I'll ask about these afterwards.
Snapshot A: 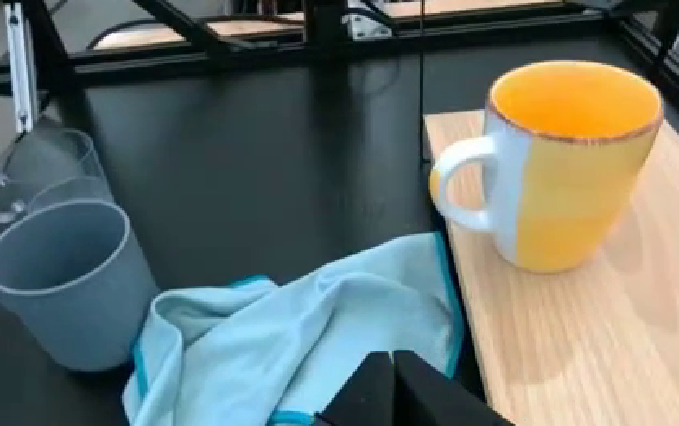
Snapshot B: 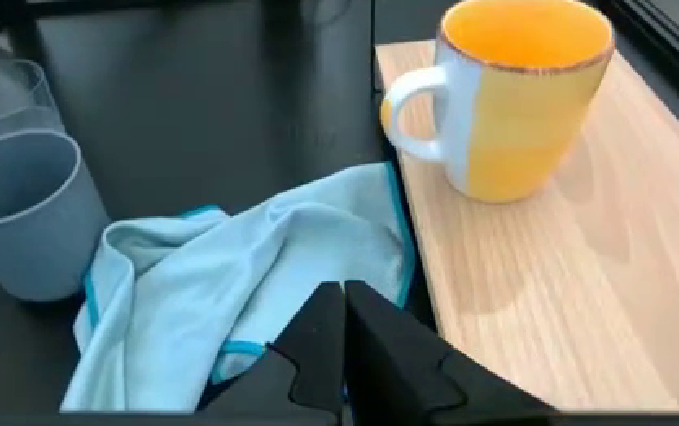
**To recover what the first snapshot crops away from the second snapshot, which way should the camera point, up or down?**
down

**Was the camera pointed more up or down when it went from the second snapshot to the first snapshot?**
up

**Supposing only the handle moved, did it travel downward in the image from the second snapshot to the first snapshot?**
yes

